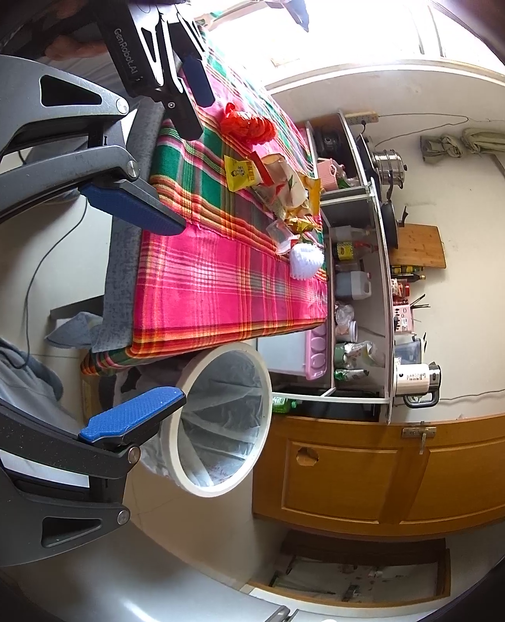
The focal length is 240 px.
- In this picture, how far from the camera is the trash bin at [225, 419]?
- 43.5 centimeters.
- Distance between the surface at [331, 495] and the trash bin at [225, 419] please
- 105.7 centimeters.
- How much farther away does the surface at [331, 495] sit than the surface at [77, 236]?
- 41.4 centimeters.
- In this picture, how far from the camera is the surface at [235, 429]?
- 41.4 centimeters.
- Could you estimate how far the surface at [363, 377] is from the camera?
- 124.9 centimeters.
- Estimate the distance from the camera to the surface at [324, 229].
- 142.8 centimeters.
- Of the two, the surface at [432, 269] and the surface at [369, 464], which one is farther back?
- The surface at [432, 269].
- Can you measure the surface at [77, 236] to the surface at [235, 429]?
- 62.6 centimeters.
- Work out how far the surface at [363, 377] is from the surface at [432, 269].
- 81.2 centimeters.
